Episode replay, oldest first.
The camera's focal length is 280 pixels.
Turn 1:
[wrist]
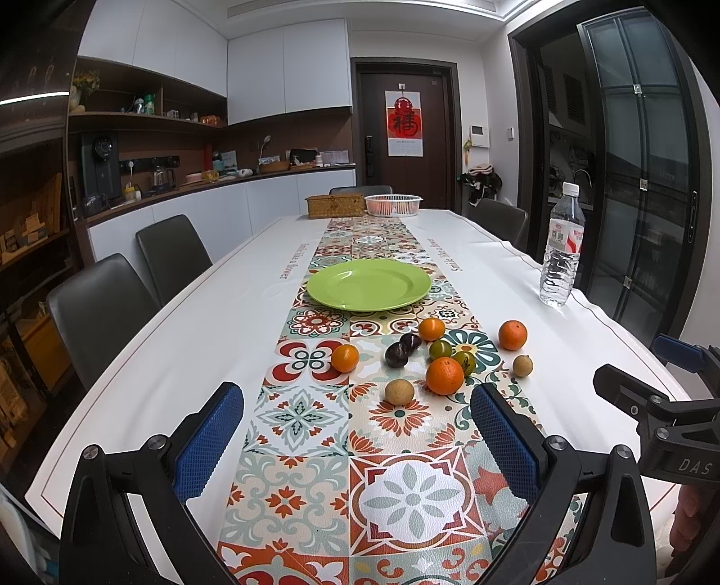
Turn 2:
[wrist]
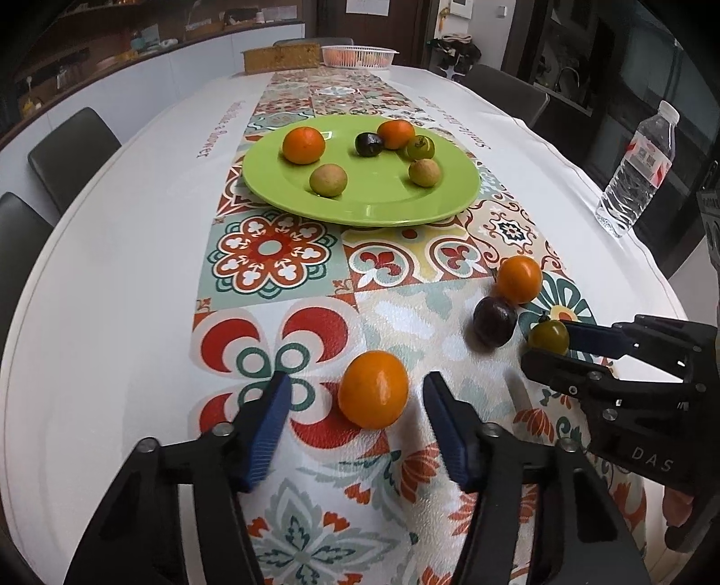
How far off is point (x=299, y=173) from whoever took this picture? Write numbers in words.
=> two hundred twenty-two millimetres
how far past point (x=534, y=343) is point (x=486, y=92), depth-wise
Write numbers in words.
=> four hundred twenty-five millimetres
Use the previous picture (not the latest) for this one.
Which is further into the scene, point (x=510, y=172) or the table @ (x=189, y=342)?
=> point (x=510, y=172)
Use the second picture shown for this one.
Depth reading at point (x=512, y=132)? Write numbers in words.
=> four hundred one millimetres
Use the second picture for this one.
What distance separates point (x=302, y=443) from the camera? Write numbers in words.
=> one hundred fifteen millimetres
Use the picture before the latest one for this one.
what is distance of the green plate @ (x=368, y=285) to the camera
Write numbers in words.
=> five hundred seven millimetres
